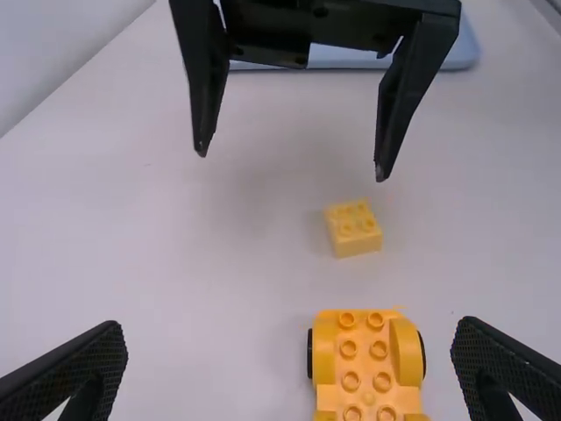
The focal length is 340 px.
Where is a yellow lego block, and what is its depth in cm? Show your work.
Position in the image: (355, 232)
Edge pixels: (348, 202), (359, 253)
Size in pixels = sqrt((359 - 348)^2 + (253 - 202)^2) = 52 px
Actual size: about 3.9 cm
Depth = focal length * actual size / size in pixels = 340 * 3.9 / 52 = 25.5 cm
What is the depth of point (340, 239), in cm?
23.6
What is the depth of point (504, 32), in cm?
47.4
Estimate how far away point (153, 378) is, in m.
0.20
